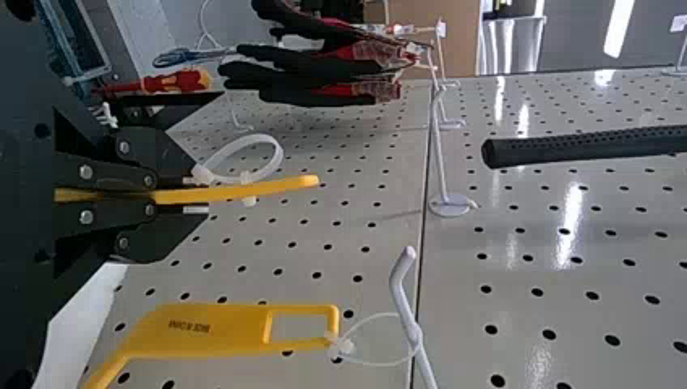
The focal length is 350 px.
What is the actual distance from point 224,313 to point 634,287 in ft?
0.745

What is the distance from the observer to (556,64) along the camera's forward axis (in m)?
1.887

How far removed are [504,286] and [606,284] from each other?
58 mm

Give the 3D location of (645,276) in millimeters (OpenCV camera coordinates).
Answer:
(178, 50, 210)

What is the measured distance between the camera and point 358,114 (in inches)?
19.69

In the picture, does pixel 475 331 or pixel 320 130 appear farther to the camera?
pixel 320 130

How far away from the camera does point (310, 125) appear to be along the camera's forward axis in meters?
0.484

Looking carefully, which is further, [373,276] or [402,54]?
[402,54]

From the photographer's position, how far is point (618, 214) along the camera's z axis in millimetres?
258

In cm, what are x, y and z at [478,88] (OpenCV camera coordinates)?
(19.7, -15.9, 53.2)

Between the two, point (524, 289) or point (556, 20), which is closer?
point (524, 289)

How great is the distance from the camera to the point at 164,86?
1.561 feet

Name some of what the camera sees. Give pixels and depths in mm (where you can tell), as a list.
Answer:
- flat yellow handle (250, 188)
- white hook (401, 297): 117 mm

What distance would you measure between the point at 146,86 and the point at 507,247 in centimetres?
49.3

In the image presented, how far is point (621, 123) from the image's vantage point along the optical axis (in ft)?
1.248

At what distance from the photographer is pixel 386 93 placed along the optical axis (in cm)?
39.7

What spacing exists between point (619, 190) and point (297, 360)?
0.279 metres

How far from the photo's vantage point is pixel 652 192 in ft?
0.901
